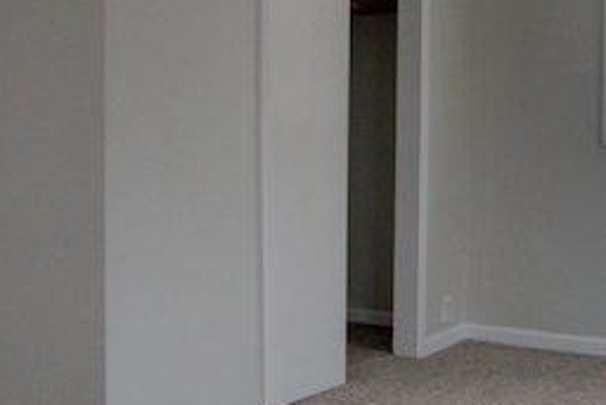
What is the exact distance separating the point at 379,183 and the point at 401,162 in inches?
33.9

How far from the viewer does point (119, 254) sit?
3338 mm

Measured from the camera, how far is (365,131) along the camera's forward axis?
5901 millimetres

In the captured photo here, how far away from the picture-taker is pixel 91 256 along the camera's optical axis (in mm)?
3324

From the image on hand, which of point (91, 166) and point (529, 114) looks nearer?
point (91, 166)

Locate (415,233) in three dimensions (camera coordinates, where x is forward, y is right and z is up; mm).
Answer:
(4994, 540, -145)

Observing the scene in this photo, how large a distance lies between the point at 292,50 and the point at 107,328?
1495 mm

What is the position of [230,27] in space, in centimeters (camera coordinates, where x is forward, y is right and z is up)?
(371, -26, 63)

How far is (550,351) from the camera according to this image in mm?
5163

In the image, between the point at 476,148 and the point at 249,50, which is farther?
the point at 476,148

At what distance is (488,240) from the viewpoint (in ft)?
17.6

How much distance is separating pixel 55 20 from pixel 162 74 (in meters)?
0.38

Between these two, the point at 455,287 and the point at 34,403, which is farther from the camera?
the point at 455,287

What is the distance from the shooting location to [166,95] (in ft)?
11.4

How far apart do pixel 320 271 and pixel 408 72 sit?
1098 mm

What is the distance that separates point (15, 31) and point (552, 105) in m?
2.73

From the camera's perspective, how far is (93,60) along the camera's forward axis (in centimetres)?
328

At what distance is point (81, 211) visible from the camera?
3.34 m

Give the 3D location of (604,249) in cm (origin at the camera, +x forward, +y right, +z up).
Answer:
(501, 146, -23)

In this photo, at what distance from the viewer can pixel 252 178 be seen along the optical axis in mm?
3842

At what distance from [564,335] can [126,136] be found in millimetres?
2739
